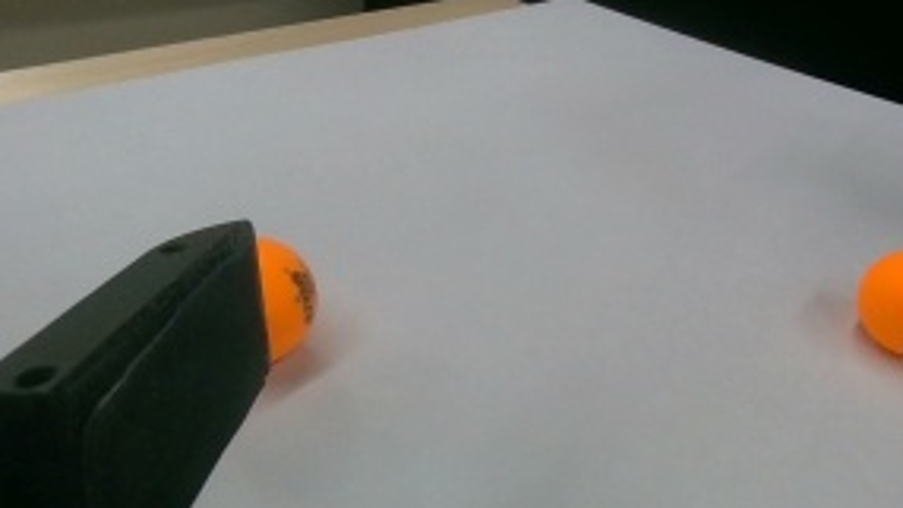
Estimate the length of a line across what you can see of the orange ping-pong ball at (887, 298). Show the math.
True size: about 3.4 cm
Edges: (879, 345), (895, 255)
Size in pixels = sqrt((895 - 879)^2 + (345 - 255)^2) = 91 px
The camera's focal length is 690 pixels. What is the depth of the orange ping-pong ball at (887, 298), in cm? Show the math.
Depth = focal length * true size / size in pixels = 690 * 3.4 / 91 = 25.8 cm
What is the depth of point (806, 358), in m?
0.26
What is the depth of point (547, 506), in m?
0.19
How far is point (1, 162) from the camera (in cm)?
30.2
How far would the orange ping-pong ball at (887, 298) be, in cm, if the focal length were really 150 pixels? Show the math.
Depth = focal length * true size / size in pixels = 150 * 3.4 / 91 = 5.6 cm
